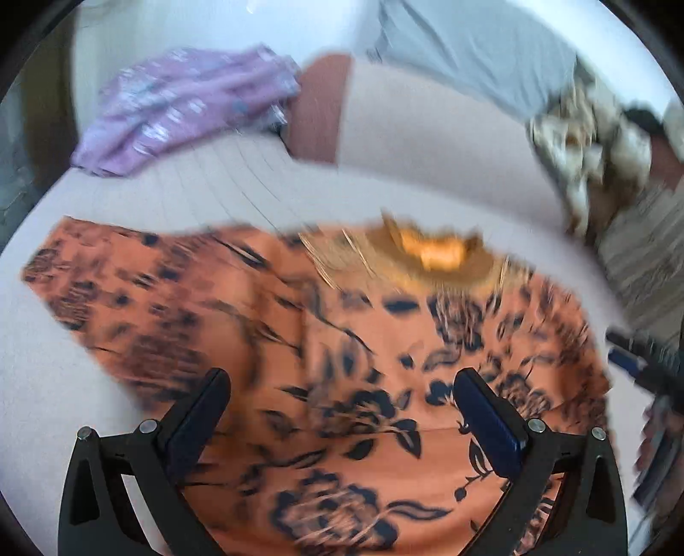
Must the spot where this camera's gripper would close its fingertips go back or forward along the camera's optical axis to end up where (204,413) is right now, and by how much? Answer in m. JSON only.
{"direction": "back", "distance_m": 0.052}

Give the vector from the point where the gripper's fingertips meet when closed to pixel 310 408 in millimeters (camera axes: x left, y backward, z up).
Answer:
(18, -12, -33)

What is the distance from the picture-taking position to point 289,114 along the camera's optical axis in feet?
1.377

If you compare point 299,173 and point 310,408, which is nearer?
point 310,408

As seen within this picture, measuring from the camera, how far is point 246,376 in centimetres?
14.9

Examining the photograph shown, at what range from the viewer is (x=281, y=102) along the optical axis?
1.310 ft

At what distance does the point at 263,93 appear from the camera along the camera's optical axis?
366 millimetres

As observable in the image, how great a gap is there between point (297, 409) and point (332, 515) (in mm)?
67

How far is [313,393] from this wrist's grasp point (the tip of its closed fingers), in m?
0.036

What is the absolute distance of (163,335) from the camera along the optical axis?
0.153 meters

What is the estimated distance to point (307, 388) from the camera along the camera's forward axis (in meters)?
0.150

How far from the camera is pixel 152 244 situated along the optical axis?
0.202 m

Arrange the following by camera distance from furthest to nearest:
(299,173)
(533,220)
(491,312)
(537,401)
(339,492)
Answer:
(533,220) → (299,173) → (491,312) → (537,401) → (339,492)

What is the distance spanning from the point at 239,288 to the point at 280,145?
1.092ft

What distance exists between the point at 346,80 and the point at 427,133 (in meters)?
0.194

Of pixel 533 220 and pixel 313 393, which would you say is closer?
pixel 313 393

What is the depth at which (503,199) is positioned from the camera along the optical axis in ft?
1.687

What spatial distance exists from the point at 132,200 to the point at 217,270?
0.214 meters

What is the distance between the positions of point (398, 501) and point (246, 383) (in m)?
0.117

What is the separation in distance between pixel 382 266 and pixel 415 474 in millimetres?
178

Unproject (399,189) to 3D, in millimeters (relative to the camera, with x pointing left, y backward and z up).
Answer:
(-95, -398, 167)

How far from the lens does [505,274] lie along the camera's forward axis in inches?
11.13

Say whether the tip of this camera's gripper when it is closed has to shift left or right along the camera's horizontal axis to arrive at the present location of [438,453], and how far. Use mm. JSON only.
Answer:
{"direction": "right", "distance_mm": 62}

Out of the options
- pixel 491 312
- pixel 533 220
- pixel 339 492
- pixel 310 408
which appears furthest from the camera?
pixel 533 220

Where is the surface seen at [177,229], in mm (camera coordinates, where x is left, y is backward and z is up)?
(177, -237, 67)

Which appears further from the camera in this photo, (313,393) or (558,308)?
(558,308)

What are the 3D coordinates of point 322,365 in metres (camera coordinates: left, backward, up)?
(0.012, -0.162, -0.047)
